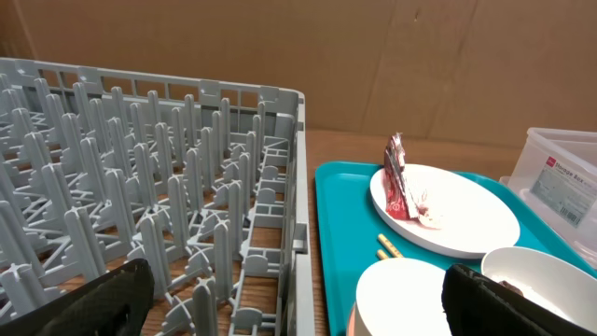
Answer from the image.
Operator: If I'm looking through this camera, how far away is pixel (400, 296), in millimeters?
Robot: 185 millimeters
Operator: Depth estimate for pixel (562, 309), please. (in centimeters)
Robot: 27.8 centimeters
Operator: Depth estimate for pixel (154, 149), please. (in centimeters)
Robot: 42.8 centimeters
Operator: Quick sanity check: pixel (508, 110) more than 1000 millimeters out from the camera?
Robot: no
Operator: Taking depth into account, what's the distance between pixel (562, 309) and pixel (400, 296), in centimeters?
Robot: 21.0 centimeters
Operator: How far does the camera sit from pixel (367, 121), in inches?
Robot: 24.1 inches
